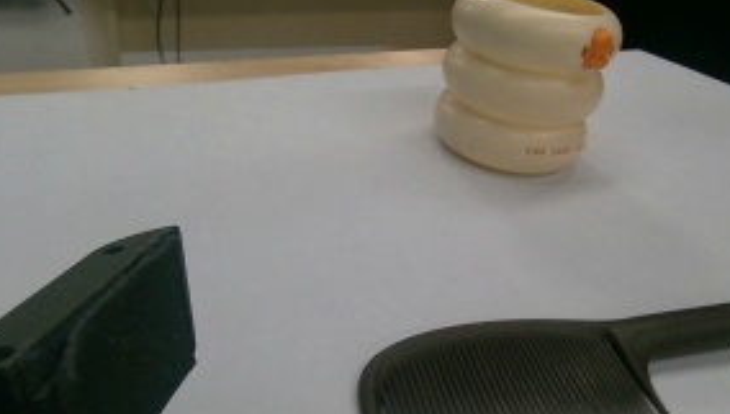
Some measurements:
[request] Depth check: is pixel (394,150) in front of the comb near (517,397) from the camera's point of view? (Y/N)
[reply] N
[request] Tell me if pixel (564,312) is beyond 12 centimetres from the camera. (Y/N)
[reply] Y
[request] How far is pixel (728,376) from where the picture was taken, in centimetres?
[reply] It's roughly 21.9 centimetres from the lens.
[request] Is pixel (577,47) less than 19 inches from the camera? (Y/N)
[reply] Y
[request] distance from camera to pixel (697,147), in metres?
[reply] Roughly 0.431 metres.
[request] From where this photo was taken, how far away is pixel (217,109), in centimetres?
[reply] Estimated at 39.2 centimetres.
